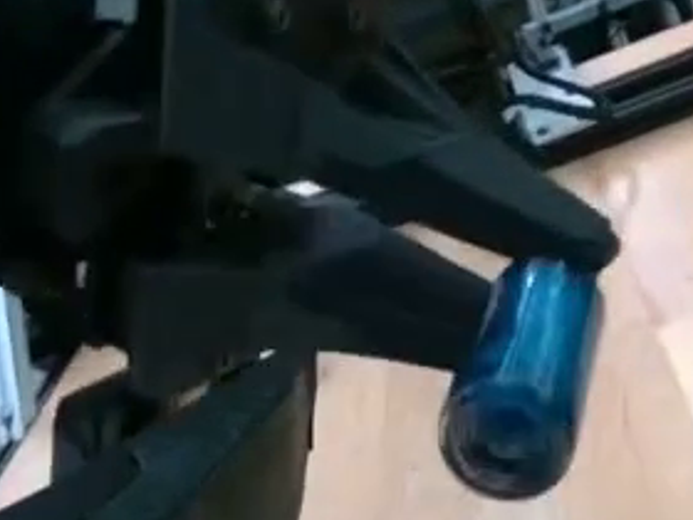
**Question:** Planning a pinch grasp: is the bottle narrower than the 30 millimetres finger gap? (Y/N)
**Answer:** Y

